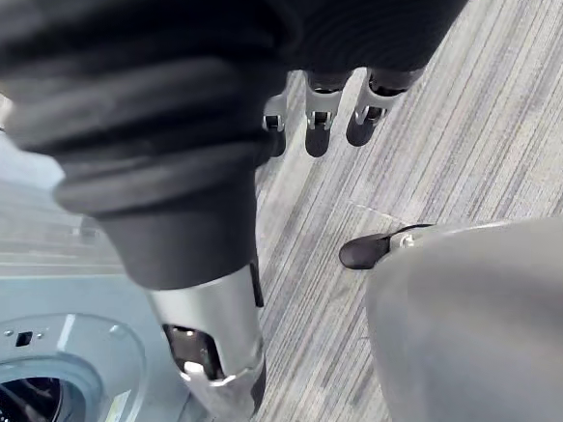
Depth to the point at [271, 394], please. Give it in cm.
approximately 63.6cm
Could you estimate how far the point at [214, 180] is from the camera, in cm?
approximately 5.8cm
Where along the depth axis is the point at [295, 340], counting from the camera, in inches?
approximately 25.1in
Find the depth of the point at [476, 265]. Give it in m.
approximately 0.126m
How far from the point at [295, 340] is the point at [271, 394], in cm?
approximately 13.7cm
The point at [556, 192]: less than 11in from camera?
no
